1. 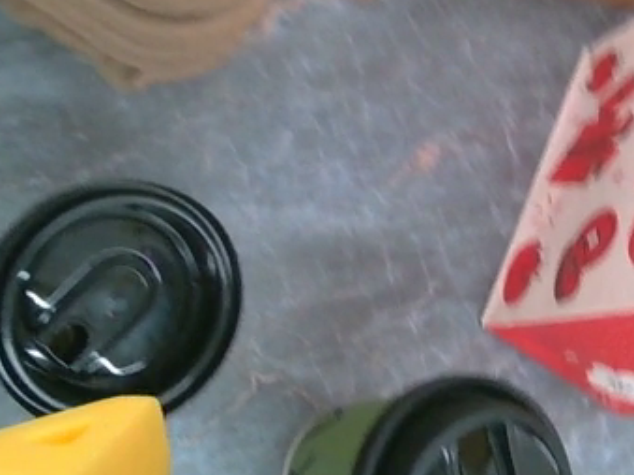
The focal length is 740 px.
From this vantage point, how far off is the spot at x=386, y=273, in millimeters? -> 385 millimetres.
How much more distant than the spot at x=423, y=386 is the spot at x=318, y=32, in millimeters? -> 133 millimetres.
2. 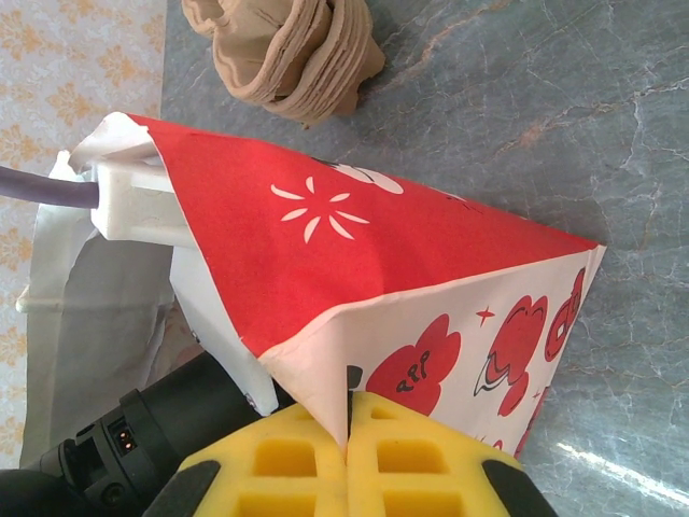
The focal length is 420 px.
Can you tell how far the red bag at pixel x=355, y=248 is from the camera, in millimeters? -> 91 millimetres.
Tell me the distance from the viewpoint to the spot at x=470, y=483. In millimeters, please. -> 58 millimetres.
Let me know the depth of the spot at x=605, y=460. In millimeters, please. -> 267 millimetres.
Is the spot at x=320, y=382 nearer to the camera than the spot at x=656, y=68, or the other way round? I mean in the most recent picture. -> The spot at x=320, y=382.
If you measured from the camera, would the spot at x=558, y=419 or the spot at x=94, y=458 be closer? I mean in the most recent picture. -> The spot at x=94, y=458.
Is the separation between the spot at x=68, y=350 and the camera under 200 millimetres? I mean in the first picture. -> No.
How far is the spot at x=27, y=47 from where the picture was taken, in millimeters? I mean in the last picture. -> 560 millimetres.
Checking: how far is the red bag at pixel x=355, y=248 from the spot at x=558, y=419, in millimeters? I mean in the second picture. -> 265 millimetres.
